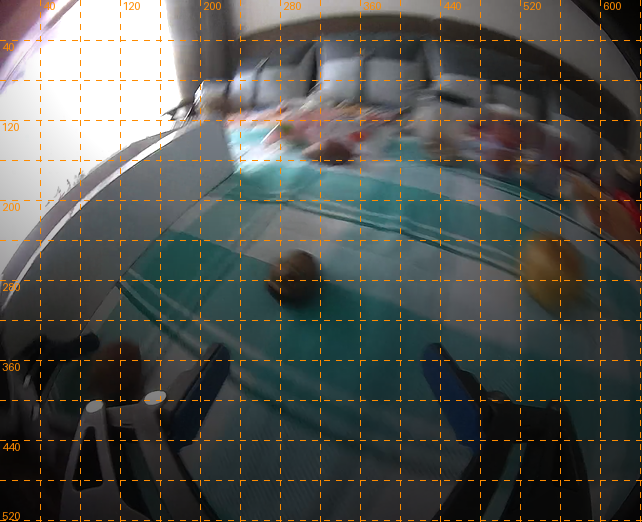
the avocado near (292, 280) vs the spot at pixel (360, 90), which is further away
the spot at pixel (360, 90)

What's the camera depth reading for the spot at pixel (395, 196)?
25.9 centimetres

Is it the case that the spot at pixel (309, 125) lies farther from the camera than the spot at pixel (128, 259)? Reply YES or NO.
YES

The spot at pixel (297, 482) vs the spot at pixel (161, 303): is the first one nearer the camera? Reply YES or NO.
YES

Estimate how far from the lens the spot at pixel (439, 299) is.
16.8 centimetres

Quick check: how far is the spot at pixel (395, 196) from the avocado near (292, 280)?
16.5 centimetres

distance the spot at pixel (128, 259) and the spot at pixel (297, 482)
27.9 centimetres

